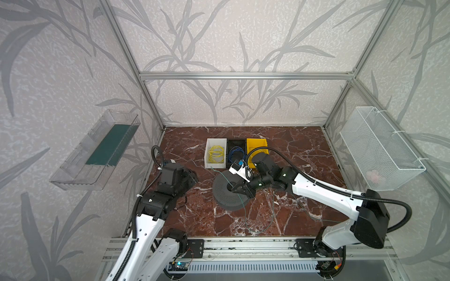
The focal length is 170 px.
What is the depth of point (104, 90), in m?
0.749
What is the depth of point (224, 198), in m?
0.833
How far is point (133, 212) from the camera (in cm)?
46.6
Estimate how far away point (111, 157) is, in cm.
61.4
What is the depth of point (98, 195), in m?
0.716
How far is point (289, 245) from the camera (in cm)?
79.2
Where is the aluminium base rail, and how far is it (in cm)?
(215, 249), 76.5 cm
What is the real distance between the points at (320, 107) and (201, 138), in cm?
83.1
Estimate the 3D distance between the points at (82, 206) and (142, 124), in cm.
53.5
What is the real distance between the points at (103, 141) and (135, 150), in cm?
25.1
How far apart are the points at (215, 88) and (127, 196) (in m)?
0.771
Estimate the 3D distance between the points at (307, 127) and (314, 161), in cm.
29.2
